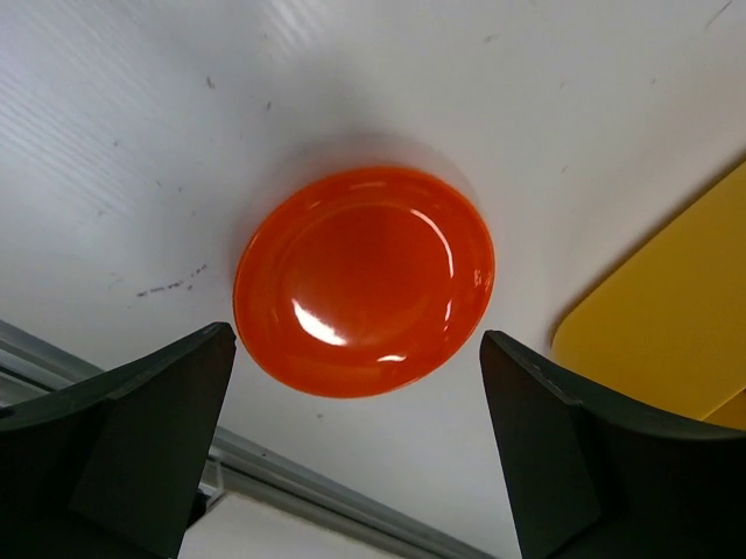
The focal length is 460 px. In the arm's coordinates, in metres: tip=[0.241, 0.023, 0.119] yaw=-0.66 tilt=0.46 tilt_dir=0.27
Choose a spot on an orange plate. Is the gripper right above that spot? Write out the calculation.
Orange plate: at (364, 285)
Spot straight below the gripper: (306, 220)
Offset right in the picture ≈ 0.031 m
Offset up in the picture ≈ -0.045 m
Picture right, in the arm's axes = (cos(yaw), sin(yaw)) = (cos(-0.66), sin(-0.66)) = (0.790, -0.613)
Picture up, in the arm's axes = (-sin(yaw), cos(yaw)) = (0.613, 0.790)
Move = offset right × picture right + offset up × picture up = 0.031 × (0.790, -0.613) + (-0.045) × (0.613, 0.790) = (-0.003, -0.055) m
Goal = tip + move = (0.241, 0.023) + (-0.003, -0.055) = (0.238, -0.032) m
Distance to move = √((-0.003)² + (-0.055)²) = 0.055 m
Lined up (within 0.02 m)? 0.055 ≥ 0.02, so no
